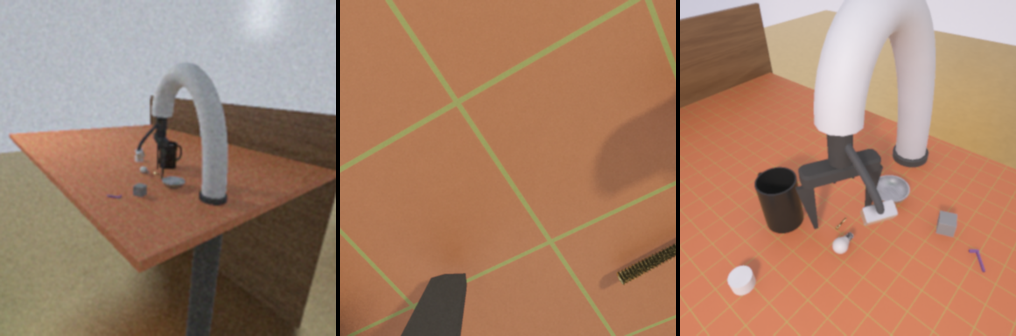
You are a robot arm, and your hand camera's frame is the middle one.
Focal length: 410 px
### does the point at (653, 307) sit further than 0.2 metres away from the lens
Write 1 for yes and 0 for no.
0

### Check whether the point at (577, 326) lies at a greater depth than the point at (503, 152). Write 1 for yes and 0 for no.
1

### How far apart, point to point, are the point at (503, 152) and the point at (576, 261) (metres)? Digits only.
0.038

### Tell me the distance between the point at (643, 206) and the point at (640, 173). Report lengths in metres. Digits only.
0.010

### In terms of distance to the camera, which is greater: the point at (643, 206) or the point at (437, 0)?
point at (643, 206)

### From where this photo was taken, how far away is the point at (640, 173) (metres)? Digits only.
0.099

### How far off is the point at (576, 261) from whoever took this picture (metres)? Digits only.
0.112

